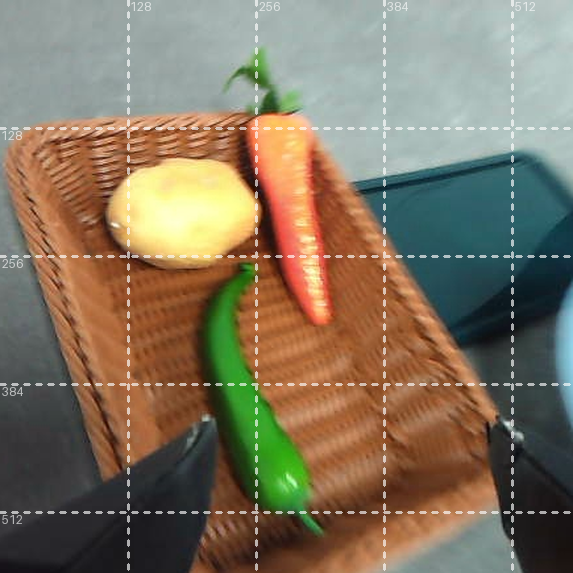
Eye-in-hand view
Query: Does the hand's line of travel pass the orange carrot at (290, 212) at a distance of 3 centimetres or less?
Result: Nope.
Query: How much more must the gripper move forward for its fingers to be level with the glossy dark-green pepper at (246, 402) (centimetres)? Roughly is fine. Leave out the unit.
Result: 16
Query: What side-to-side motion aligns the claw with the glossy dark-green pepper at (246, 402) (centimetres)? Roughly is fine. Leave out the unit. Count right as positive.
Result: -6
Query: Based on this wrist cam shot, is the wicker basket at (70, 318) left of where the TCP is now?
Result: Yep.
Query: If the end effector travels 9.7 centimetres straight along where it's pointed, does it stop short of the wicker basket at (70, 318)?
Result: Yep.
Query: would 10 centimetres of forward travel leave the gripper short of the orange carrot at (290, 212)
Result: Yep.
